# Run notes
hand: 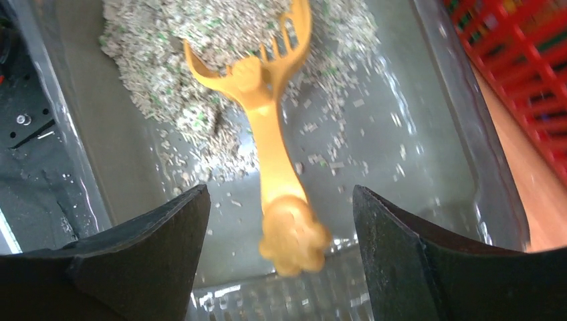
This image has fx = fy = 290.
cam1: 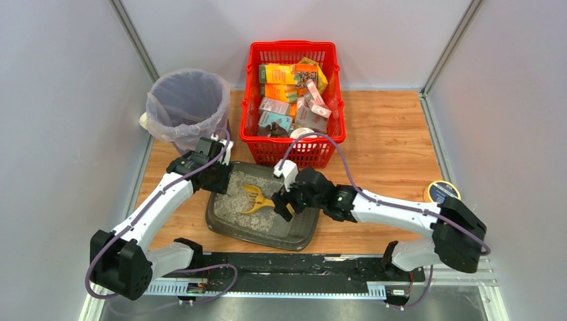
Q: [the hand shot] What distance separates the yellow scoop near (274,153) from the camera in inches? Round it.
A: ~7 in
